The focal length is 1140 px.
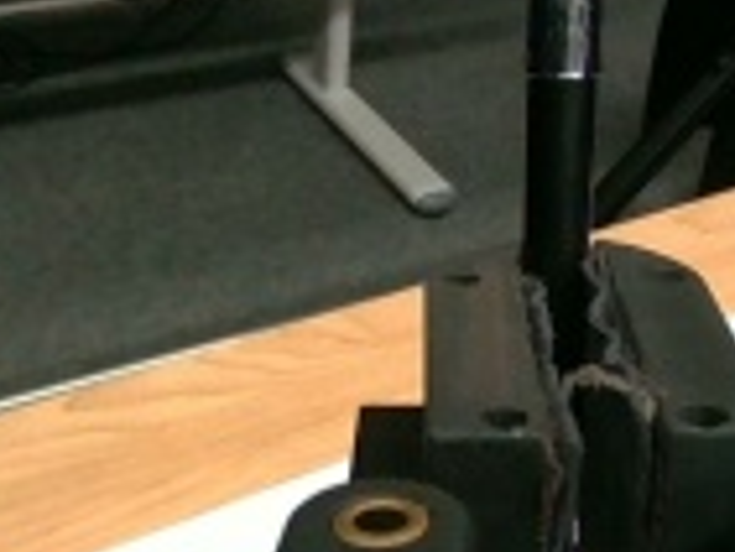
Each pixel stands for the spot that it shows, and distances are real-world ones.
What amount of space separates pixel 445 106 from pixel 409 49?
0.758 feet

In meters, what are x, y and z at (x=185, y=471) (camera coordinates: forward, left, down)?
(0.408, 0.064, 0.070)

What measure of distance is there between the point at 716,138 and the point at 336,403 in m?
1.257

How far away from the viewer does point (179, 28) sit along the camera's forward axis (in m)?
2.125

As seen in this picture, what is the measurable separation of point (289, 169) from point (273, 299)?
0.329 meters

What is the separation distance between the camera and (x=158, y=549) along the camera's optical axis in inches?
13.94

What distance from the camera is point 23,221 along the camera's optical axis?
160.7cm

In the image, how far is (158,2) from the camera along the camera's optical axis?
2214 millimetres

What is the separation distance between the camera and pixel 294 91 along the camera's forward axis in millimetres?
1955

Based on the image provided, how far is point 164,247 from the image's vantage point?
1.572 metres

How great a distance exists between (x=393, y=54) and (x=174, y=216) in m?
0.658

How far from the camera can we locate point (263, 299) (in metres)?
1.491

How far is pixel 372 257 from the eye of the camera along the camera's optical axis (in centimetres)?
157.5

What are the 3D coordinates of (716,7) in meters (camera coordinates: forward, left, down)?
(1.496, -0.470, -0.360)

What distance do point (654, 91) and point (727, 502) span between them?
1614 millimetres

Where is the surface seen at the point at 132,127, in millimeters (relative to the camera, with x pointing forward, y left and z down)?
(1826, 366, -233)

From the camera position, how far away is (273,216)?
1.649 metres

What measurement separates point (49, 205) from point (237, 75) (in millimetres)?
486
